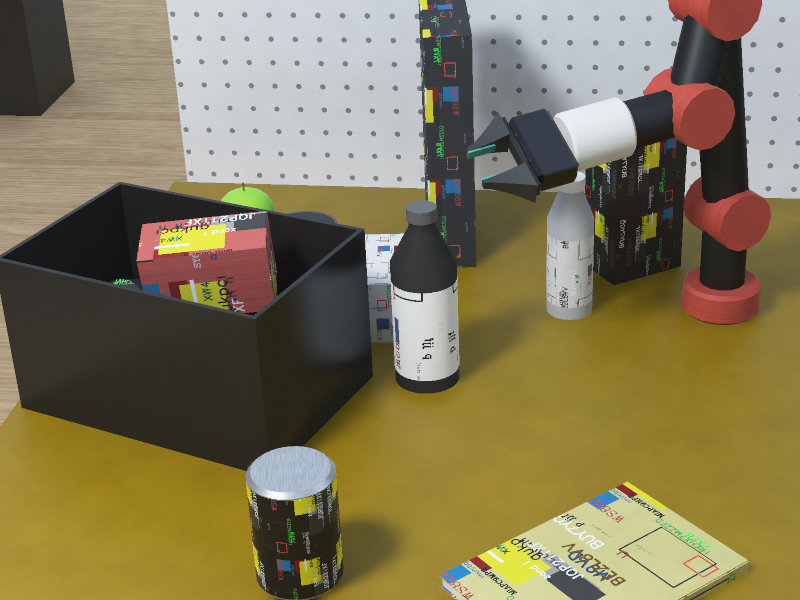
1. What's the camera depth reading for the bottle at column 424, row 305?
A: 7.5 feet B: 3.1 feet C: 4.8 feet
C
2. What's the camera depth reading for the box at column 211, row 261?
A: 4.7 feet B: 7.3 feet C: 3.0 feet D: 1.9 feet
A
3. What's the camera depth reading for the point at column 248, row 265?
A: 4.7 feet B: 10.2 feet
A
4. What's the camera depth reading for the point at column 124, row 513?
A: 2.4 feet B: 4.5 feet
B
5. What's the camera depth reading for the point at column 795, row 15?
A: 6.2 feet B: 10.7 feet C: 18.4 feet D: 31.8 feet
A
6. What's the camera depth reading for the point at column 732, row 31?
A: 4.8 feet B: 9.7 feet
A
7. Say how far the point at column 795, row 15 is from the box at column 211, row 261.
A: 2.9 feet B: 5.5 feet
A
